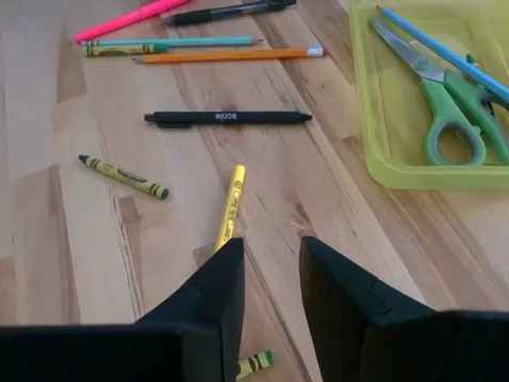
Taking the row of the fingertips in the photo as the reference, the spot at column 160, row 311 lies below it.
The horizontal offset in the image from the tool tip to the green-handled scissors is 165 mm right.
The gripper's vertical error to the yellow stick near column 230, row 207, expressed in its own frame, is 43 mm down.
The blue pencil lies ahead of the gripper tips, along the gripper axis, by 193 mm.
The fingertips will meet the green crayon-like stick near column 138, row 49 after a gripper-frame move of 110 mm left, 70 mm up and 275 mm forward.
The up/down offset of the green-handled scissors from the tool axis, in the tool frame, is 29 mm up.
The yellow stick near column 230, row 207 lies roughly 145 mm from the fingertips.
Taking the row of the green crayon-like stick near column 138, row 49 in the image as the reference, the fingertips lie below it.
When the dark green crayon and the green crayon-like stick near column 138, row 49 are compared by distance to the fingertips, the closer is the dark green crayon.
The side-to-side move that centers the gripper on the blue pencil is 173 mm right.
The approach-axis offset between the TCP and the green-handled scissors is 186 mm.
